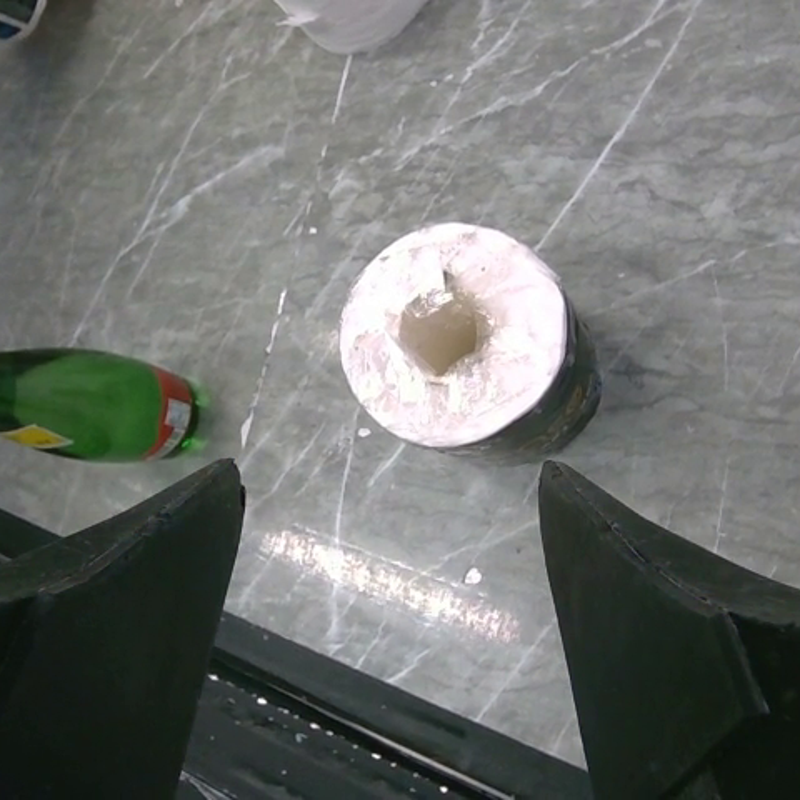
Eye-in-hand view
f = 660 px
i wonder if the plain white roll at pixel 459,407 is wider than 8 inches no
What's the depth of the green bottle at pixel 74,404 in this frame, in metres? roughly 0.362 metres
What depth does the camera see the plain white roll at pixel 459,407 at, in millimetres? roughly 265 millimetres
